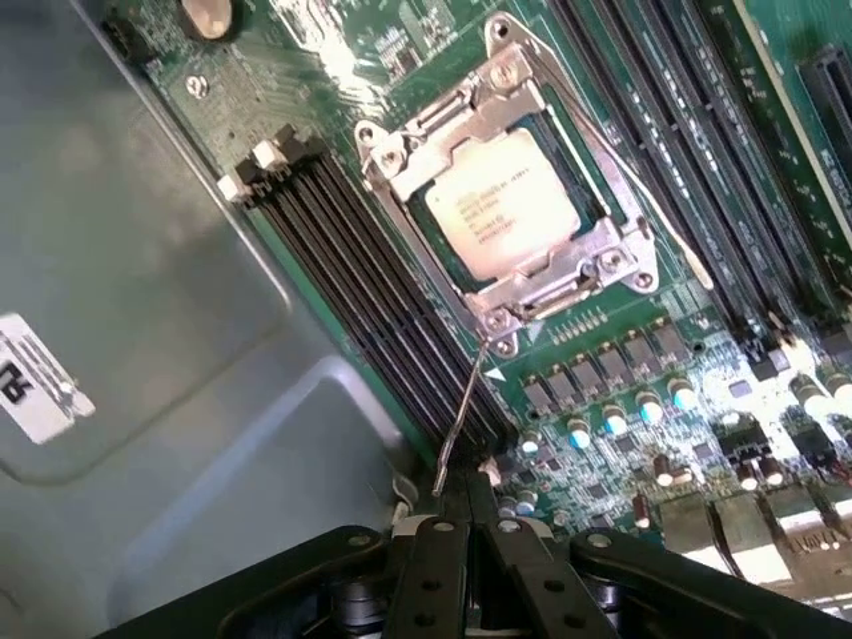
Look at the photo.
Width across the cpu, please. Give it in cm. 4.2 centimetres
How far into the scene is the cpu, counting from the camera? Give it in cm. 17.7 centimetres
